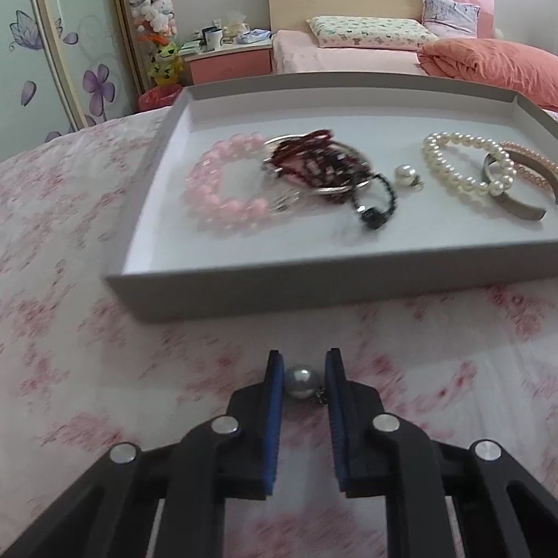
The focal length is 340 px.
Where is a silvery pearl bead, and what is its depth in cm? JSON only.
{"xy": [302, 380], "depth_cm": 11.8}
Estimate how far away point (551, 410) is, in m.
0.109
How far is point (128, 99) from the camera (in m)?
1.591
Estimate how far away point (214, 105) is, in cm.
24.8
